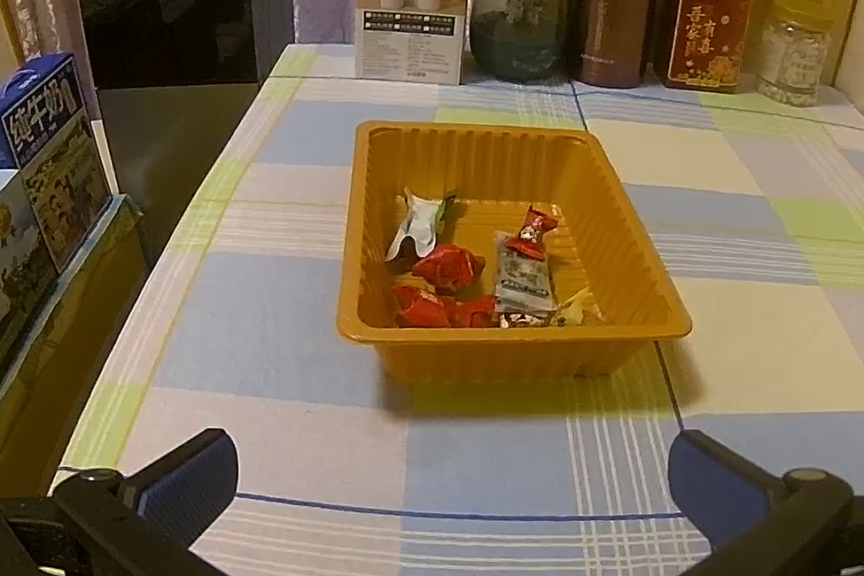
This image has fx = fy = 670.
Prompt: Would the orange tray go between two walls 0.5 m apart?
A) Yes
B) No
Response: A

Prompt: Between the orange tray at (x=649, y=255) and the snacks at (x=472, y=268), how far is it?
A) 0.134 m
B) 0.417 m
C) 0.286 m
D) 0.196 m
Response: A

